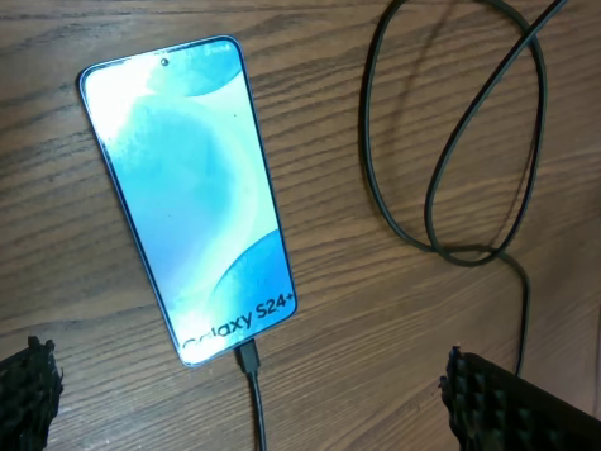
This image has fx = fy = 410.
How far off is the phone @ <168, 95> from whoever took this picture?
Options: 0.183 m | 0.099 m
0.183 m
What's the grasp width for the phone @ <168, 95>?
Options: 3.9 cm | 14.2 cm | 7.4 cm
7.4 cm
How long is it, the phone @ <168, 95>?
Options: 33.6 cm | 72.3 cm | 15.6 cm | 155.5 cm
15.6 cm
